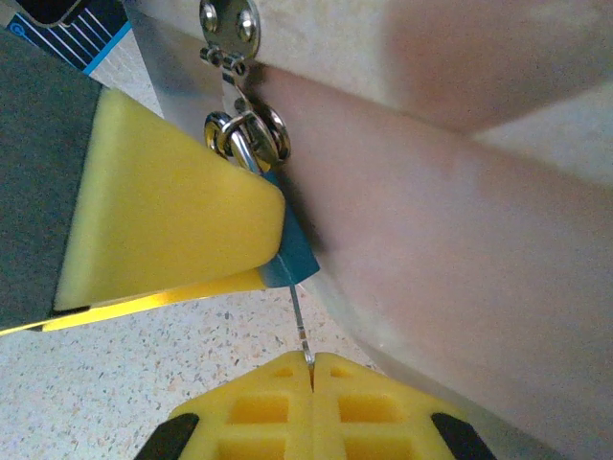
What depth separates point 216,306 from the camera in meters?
0.225

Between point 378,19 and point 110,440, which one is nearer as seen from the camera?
point 378,19

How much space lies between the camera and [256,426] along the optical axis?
0.201 feet

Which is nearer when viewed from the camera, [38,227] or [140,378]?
[38,227]

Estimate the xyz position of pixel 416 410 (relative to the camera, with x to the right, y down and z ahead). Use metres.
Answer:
(0.019, 0.031, 0.065)

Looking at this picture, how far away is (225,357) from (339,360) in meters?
0.135

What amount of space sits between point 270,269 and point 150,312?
0.195m

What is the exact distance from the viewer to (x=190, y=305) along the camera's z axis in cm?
23.5

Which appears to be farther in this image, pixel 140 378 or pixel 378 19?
pixel 140 378

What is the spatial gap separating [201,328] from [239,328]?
2.7 centimetres

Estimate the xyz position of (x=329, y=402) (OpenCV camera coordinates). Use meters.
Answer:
(0.004, 0.031, 0.068)

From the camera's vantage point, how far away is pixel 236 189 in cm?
6.9

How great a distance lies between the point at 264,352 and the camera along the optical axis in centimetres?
19.5

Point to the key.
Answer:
[300,320]

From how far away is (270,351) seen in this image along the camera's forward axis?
0.193 m

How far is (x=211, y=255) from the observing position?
0.216ft

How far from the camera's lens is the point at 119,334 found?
25.0 cm

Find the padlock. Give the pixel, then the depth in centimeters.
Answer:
(294, 257), 8.2 centimeters

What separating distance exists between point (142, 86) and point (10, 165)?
1.589 ft
